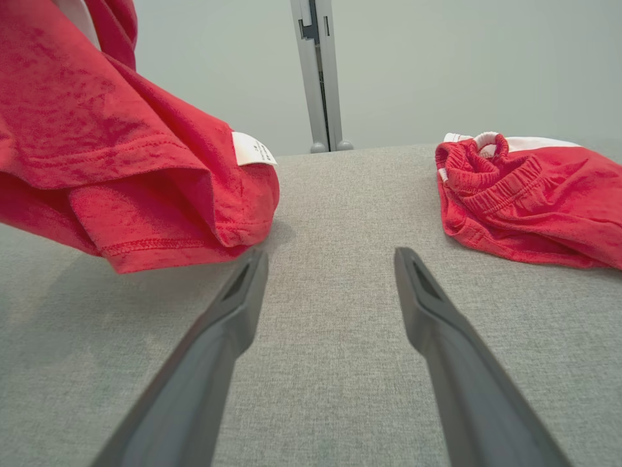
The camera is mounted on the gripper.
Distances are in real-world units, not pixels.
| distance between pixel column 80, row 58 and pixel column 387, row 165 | 0.309 m |
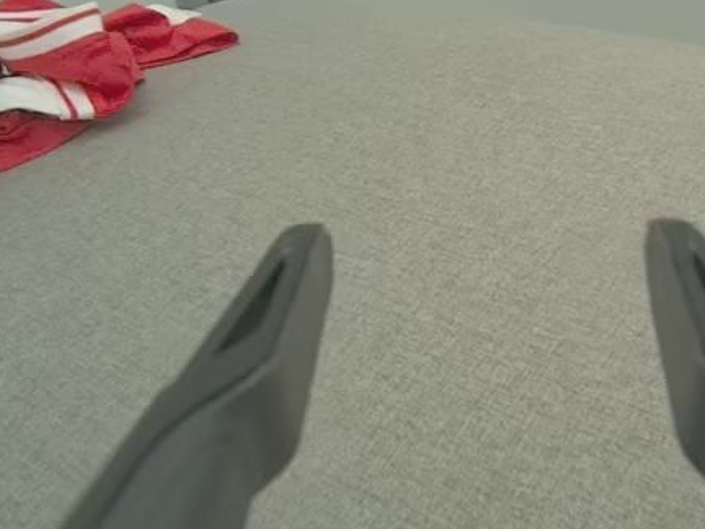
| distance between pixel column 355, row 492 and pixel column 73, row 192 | 0.239 m |
